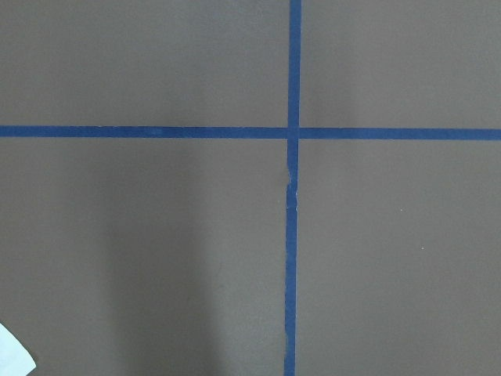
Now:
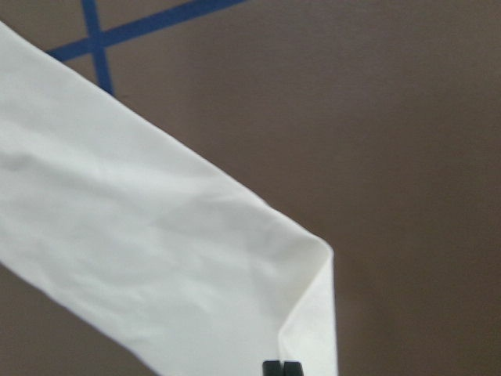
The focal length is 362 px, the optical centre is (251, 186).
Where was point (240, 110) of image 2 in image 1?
out of view
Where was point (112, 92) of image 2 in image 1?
out of view
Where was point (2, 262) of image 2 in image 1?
out of view
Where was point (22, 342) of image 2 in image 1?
out of view
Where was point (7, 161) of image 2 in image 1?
out of view
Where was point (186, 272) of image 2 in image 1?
out of view
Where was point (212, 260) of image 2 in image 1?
out of view
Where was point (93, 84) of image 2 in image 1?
out of view
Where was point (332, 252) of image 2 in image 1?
out of view
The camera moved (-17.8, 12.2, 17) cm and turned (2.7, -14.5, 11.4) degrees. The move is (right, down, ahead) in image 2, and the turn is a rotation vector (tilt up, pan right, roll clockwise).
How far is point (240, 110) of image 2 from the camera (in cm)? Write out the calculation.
Match in image 1: out of view, so can't triangulate
Depth: about 20.7 cm
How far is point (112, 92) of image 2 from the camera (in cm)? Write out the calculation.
Match in image 1: out of view, so can't triangulate
Depth: about 22.5 cm
